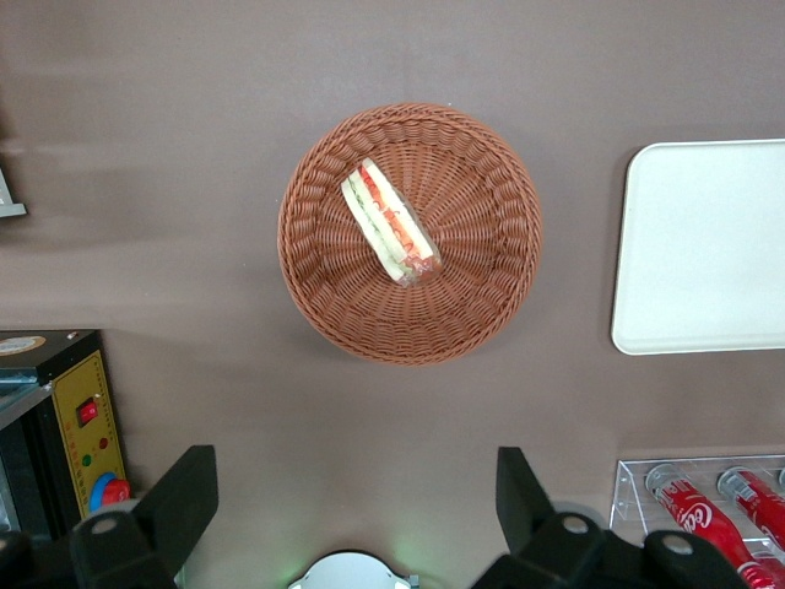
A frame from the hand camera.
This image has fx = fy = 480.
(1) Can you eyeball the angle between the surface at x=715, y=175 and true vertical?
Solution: 90°
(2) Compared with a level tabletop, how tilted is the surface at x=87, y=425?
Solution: 90°
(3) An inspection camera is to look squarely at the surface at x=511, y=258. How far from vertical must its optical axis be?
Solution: 59°
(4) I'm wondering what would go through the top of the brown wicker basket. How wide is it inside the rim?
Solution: 27.4 cm
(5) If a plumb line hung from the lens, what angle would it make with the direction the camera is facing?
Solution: 16°
